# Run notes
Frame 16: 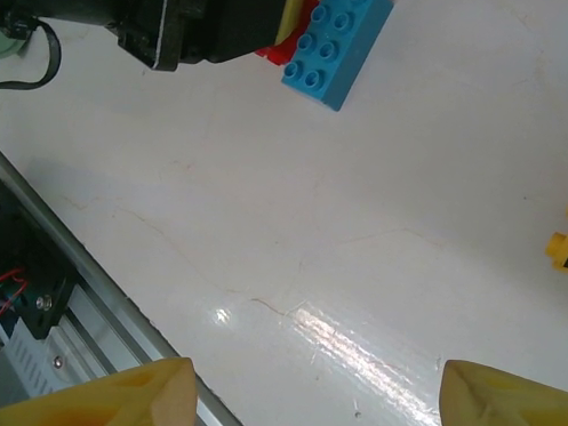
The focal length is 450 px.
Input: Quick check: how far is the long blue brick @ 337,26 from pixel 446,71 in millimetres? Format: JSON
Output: {"estimate_mm": 60}
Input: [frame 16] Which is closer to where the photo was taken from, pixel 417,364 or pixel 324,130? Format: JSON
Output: {"estimate": "pixel 417,364"}
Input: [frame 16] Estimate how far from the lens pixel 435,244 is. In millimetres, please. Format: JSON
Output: {"estimate_mm": 205}
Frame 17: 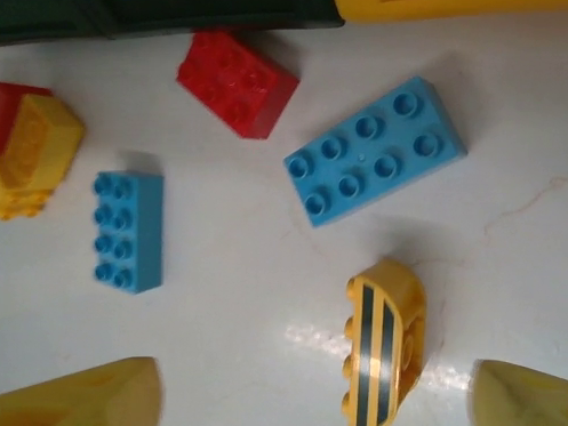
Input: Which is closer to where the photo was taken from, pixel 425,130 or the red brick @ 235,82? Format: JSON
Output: {"estimate": "pixel 425,130"}
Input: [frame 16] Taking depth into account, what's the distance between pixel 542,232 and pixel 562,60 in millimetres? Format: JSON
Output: {"estimate_mm": 74}
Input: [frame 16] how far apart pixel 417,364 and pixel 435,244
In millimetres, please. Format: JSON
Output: {"estimate_mm": 56}
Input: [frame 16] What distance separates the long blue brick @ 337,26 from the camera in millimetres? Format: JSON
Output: {"estimate_mm": 229}
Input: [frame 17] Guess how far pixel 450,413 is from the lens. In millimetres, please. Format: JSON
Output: {"estimate_mm": 178}
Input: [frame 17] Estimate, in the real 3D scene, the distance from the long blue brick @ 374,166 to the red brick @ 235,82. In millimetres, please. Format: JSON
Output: {"estimate_mm": 74}
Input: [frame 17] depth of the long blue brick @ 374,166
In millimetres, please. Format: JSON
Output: {"estimate_mm": 160}
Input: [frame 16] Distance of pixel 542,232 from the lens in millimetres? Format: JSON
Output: {"estimate_mm": 178}
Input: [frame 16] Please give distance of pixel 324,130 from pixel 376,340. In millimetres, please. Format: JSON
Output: {"estimate_mm": 116}
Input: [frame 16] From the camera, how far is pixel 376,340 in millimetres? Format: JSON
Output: {"estimate_mm": 215}
